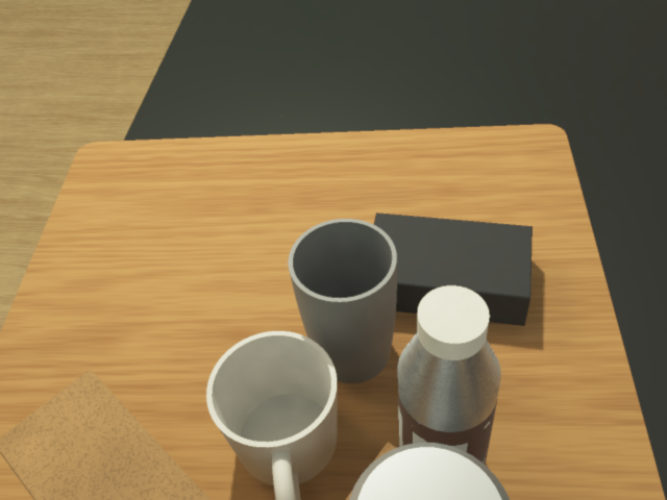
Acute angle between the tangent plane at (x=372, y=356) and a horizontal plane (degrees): 85 degrees
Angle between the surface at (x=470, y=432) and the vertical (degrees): 0 degrees
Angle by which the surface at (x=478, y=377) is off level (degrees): 70 degrees
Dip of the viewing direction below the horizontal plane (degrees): 49 degrees
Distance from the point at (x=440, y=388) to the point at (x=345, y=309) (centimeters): 8.7 cm
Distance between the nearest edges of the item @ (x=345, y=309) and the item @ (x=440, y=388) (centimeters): 4.1 cm
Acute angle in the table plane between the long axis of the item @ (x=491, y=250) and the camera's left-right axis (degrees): 12 degrees
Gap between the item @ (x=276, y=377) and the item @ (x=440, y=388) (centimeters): 3.5 cm
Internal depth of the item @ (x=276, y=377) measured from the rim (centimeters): 5.9 cm
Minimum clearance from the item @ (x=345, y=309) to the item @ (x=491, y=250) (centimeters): 0.7 cm
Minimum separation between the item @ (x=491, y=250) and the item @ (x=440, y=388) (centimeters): 8.0 cm
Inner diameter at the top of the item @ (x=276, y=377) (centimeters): 6.6 cm
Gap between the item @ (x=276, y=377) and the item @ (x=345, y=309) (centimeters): 0.8 cm
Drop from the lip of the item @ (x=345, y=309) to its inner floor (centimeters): 9.4 cm
